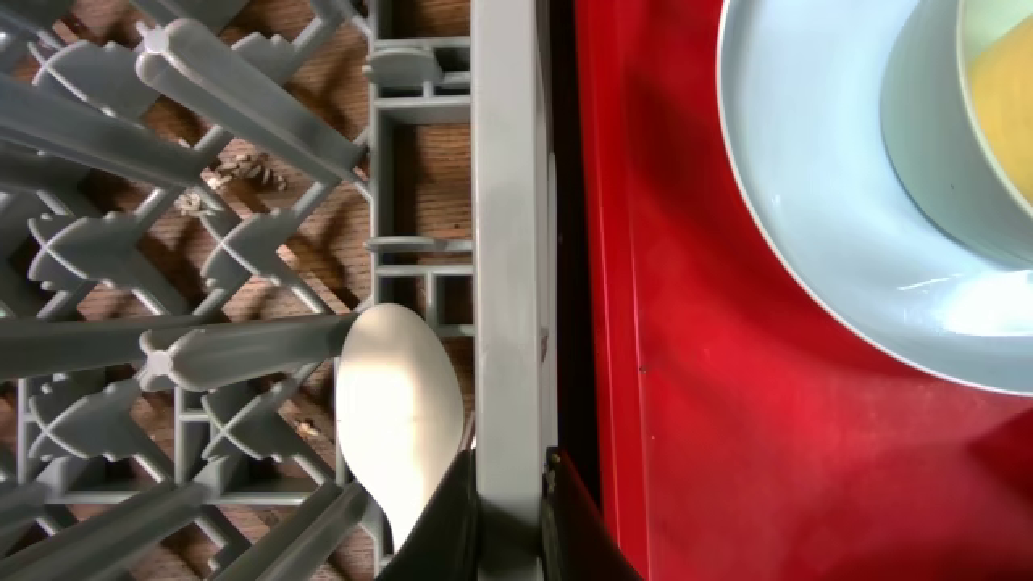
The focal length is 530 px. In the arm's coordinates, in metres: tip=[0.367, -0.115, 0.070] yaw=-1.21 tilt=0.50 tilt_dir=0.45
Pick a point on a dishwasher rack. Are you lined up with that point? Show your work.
Dishwasher rack: at (509, 242)
Where the gripper would land: (513, 477)
Error right in the image ≈ 0.000 m
Error up in the image ≈ 0.040 m
Image right, in the arm's axes = (cos(yaw), sin(yaw)) = (cos(-1.21), sin(-1.21)) = (0.353, -0.936)
Image up, in the arm's axes = (-sin(yaw), cos(yaw)) = (0.936, 0.353)
Move = error right × image right + error up × image up = 0.000 × (0.353, -0.936) + 0.040 × (0.936, 0.353) = (0.037, 0.014) m
New position = tip + move = (0.367, -0.115) + (0.037, 0.014) = (0.404, -0.101) m
Length of the move = √(0.037² + 0.014²) = 0.040 m
Lined up (within 0.02 m)? 0.040 ≥ 0.02, so no
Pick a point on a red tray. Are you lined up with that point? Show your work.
Red tray: at (678, 402)
Where the gripper would land: (513, 477)
Error right in the image ≈ 0.049 m
Error up in the image ≈ 0.002 m
Image right, in the arm's axes = (cos(yaw), sin(yaw)) = (cos(-1.21), sin(-1.21)) = (0.353, -0.936)
Image up, in the arm's axes = (-sin(yaw), cos(yaw)) = (0.936, 0.353)
Move = error right × image right + error up × image up = 0.049 × (0.353, -0.936) + 0.002 × (0.936, 0.353) = (0.019, -0.045) m
New position = tip + move = (0.367, -0.115) + (0.019, -0.045) = (0.386, -0.160) m
Length of the move = √(0.019² + (-0.045)²) = 0.049 m
Lined up (within 0.02 m)? 0.049 ≥ 0.02, so no
